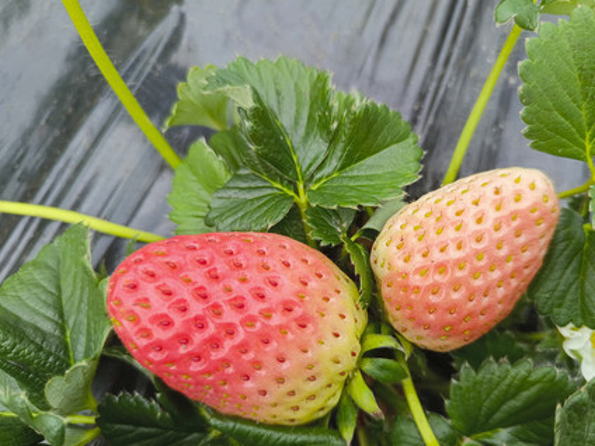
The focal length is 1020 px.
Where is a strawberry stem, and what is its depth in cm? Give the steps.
Pixel: (480, 105)
Edge pixels: (445, 184), (517, 25)
Size in the image = √((517 - 445)² + (184 - 25)²) = 175 px
Physical size ≈ 4.0 cm
Distance = focal length · physical size / size in the image = 1020 · 4.0 / 175 = 23.3 cm
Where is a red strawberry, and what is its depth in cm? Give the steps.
Pixel: (240, 323)
Edge pixels: (111, 284), (358, 354)
Size in the image = √((358 - 111)² + (354 - 284)²) = 257 px
Physical size ≈ 4.9 cm
Distance = focal length · physical size / size in the image = 1020 · 4.9 / 257 = 19.4 cm
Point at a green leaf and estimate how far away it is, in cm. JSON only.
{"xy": [585, 83], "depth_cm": 20.1}
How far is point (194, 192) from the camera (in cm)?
23.1
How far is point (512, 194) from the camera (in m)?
0.193
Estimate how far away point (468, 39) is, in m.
0.277
